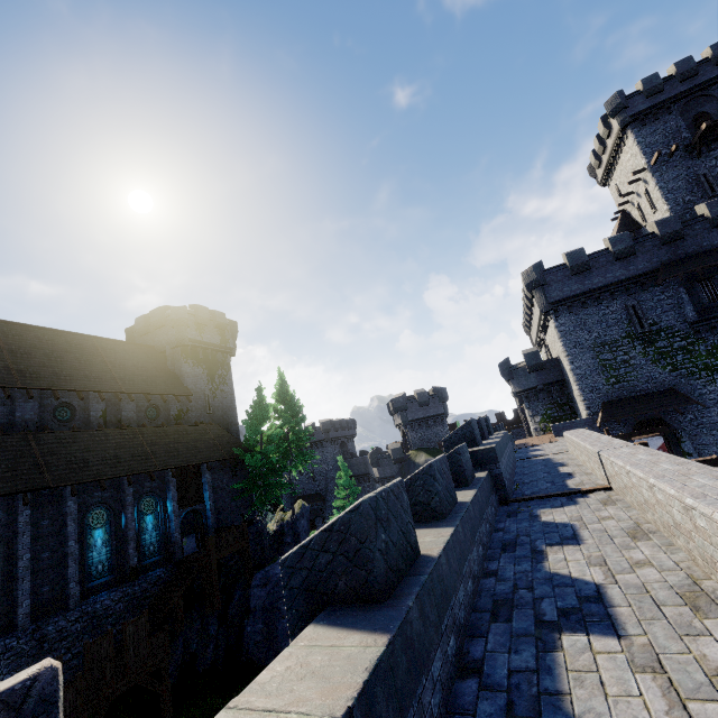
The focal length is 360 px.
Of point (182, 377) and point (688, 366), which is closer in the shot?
point (688, 366)

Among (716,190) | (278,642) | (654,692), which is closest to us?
(654,692)

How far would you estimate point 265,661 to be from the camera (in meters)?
23.4

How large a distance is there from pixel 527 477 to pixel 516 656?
11572mm

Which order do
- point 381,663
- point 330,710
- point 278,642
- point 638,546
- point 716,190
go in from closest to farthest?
point 330,710 → point 381,663 → point 638,546 → point 278,642 → point 716,190

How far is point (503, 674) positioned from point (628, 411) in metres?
28.4

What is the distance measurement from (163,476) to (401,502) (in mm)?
24659

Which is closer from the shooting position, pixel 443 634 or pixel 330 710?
pixel 330 710

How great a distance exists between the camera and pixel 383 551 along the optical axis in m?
3.78

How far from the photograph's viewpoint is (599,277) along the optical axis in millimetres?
27812

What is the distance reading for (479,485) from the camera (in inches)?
345

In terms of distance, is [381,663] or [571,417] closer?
[381,663]

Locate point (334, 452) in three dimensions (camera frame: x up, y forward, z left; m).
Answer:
(-15.23, 58.38, 3.92)

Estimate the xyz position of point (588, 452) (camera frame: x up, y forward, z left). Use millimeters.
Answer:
(-3095, 11859, -7579)

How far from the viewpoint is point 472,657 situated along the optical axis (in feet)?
13.5

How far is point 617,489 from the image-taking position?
30.0 ft

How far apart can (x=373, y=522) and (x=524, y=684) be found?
6.97 ft

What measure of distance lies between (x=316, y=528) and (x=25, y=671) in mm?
66648

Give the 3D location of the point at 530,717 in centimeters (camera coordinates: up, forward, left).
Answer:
(-316, 316, -151)

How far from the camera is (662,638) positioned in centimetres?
372

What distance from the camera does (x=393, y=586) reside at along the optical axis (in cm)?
376

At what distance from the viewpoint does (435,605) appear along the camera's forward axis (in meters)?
3.92

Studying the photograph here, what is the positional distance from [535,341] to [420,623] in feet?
152
